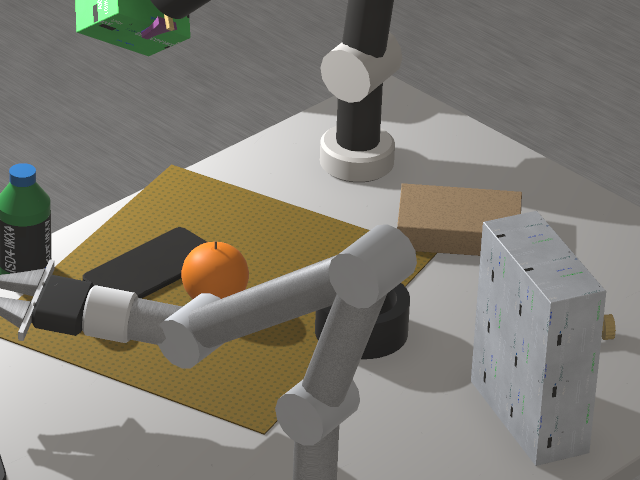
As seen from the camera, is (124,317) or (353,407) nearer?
(353,407)

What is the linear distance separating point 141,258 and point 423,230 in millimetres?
331

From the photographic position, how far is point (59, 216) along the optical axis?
4.76 m

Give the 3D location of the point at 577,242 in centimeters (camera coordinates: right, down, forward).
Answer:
(30.5, 0.3, 357.2)

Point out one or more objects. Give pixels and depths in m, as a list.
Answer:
- box (451, 216): 3.544 m

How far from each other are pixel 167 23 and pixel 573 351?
830 millimetres

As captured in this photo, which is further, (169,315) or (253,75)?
(253,75)

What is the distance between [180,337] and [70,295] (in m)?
0.13

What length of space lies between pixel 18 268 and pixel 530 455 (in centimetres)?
64.3

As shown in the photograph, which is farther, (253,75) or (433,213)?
(253,75)

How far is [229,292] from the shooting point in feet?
11.15

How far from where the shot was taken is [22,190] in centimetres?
340.2

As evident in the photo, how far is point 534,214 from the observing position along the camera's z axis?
3230 mm

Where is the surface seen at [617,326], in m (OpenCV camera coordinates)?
(0.339, 0.099, 3.432)

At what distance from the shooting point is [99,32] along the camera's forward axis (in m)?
3.75

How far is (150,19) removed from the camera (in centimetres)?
374.2

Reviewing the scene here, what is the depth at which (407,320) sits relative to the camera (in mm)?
3374

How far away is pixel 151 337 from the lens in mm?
3225
